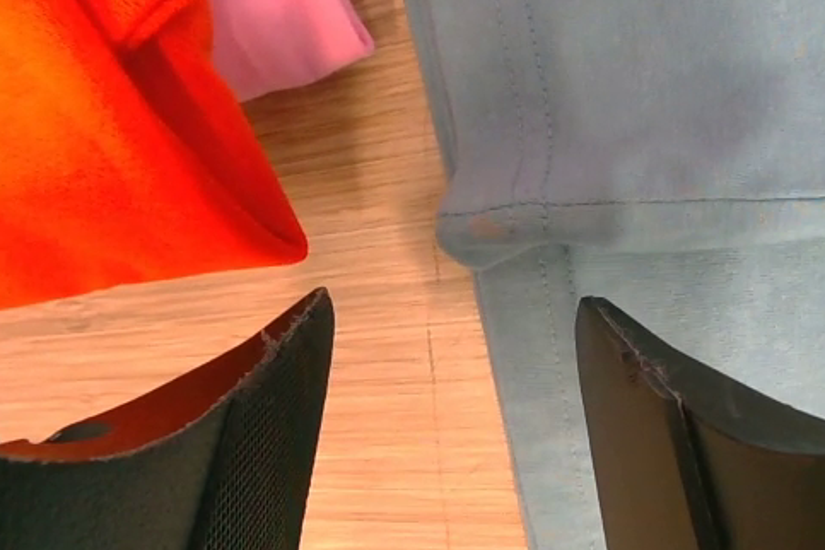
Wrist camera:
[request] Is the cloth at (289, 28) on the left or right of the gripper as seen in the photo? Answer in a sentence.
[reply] The side of the gripper that the cloth at (289, 28) is on is the left.
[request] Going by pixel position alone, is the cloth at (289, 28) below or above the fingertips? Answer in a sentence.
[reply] The cloth at (289, 28) appears above the fingertips in the picture.
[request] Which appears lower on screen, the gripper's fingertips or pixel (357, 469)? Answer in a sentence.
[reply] Pixel (357, 469) is lower in the image.
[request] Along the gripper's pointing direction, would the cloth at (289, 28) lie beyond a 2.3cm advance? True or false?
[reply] true
